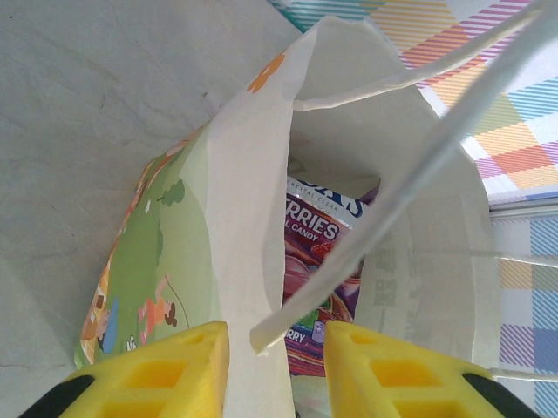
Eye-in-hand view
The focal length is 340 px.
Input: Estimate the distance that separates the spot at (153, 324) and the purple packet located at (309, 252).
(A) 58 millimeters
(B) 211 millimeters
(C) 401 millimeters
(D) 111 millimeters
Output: (D)
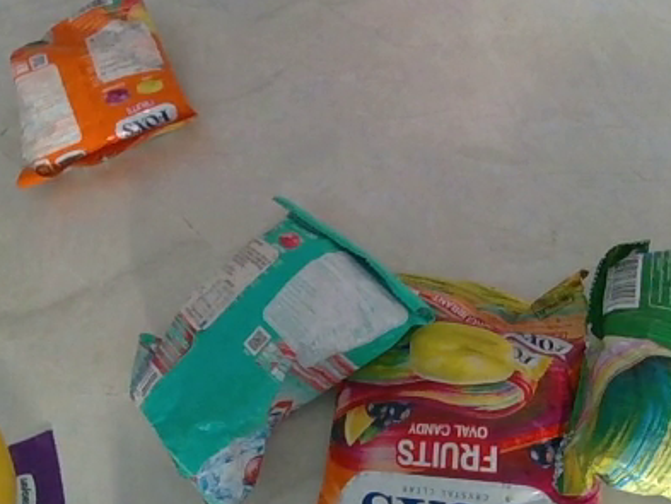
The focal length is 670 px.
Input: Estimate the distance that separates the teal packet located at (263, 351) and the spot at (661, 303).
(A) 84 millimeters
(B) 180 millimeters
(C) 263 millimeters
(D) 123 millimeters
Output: (B)
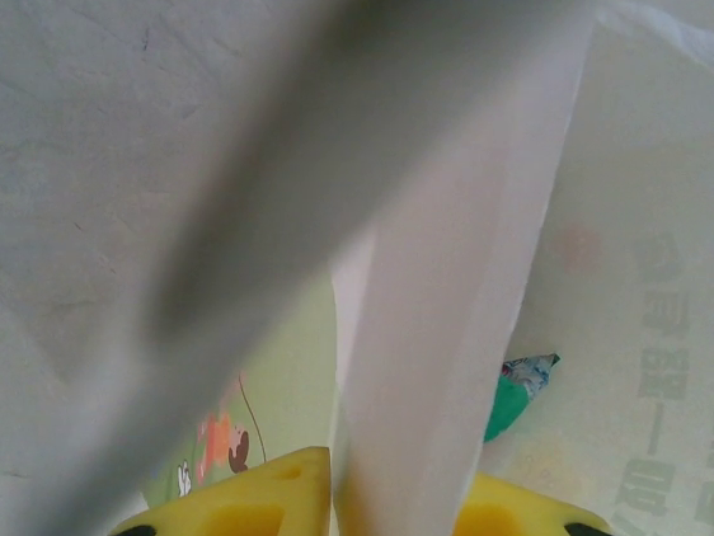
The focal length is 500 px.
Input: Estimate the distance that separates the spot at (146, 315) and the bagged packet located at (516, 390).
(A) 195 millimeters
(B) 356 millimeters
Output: (A)
